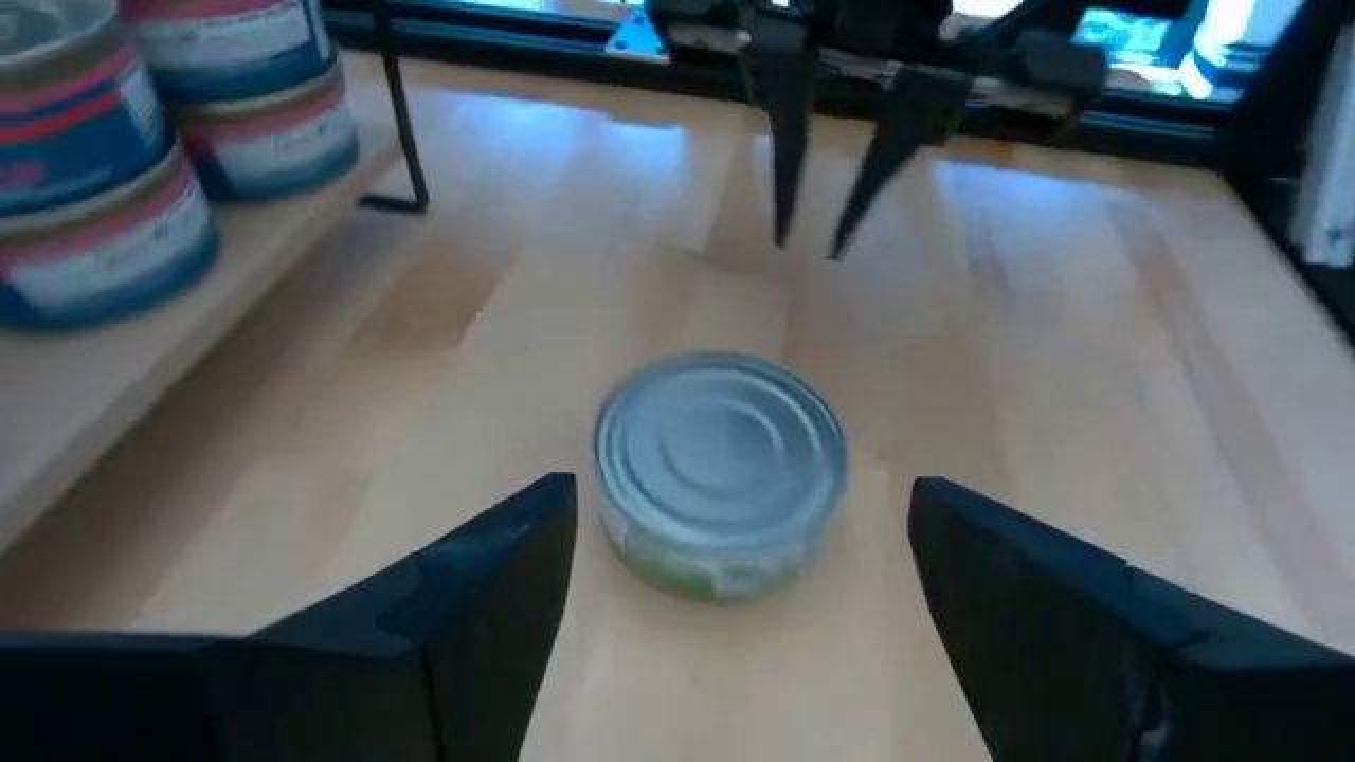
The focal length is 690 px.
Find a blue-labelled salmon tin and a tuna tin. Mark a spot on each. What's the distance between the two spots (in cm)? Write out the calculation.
Blue-labelled salmon tin: at (81, 119), depth ≈ 19.4 cm
Tuna tin: at (716, 434), depth ≈ 22.8 cm
Offset across the image ≈ 20.5 cm
Depth offset = 22.8 − 19.4 = 3.4 cm
Distance = √(offset across the image² + depth offset²) = √(20.5² + 3.4²) = 20.8 cm
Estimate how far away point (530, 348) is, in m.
0.293
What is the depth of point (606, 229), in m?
0.356
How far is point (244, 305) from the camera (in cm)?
24.1
